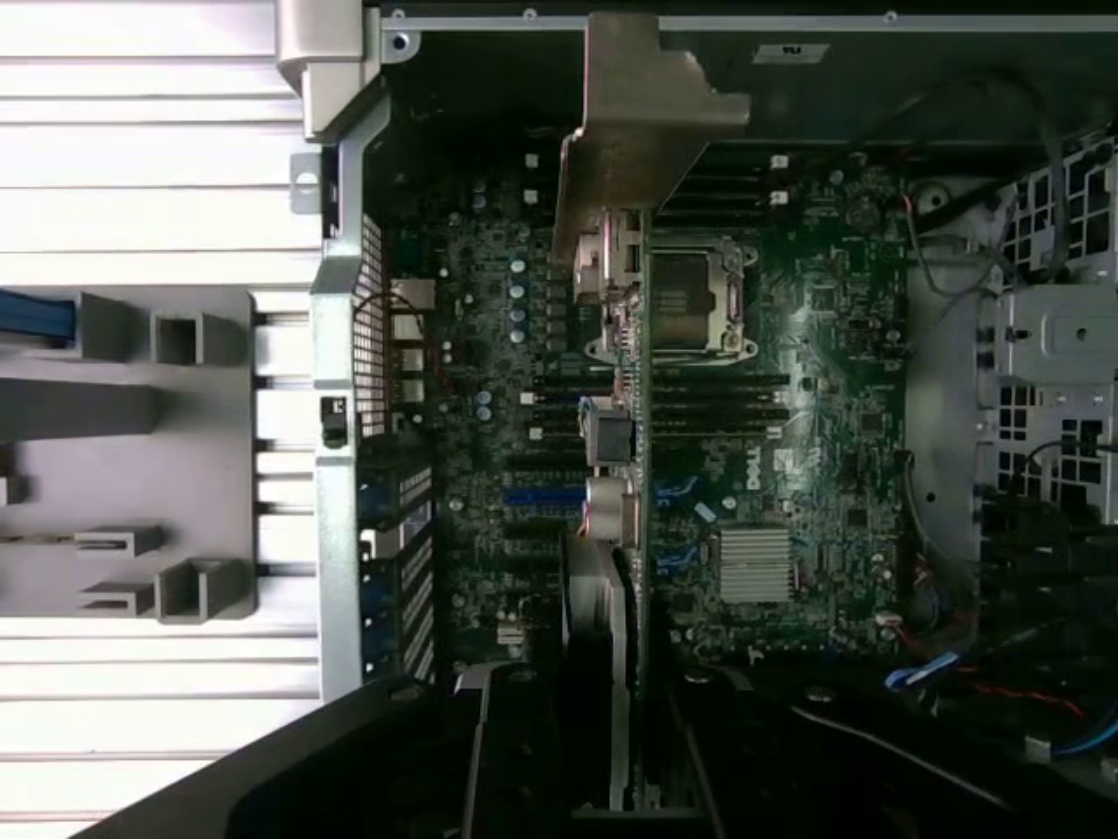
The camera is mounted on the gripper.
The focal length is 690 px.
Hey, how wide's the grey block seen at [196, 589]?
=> 1.9 inches.
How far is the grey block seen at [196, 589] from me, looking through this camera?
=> 16.3 inches.
